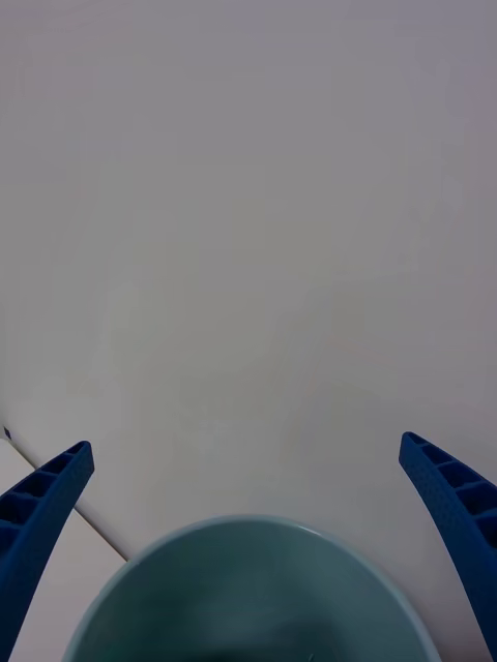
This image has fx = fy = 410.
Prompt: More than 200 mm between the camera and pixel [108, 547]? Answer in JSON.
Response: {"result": true}

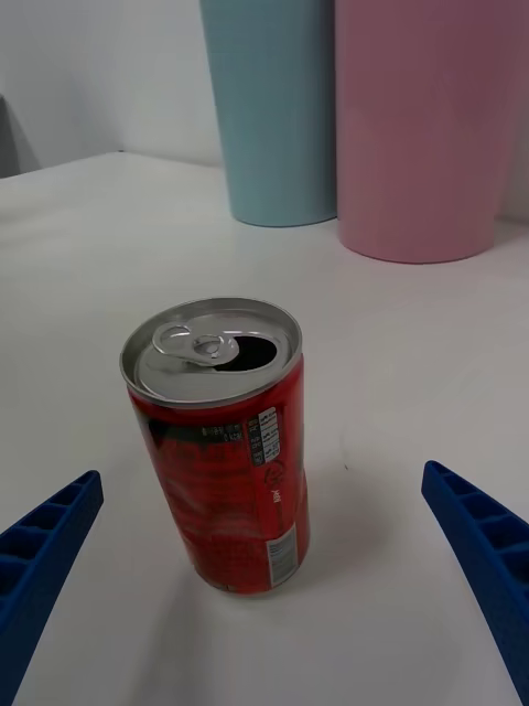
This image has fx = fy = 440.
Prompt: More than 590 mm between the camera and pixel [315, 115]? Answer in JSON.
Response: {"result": false}

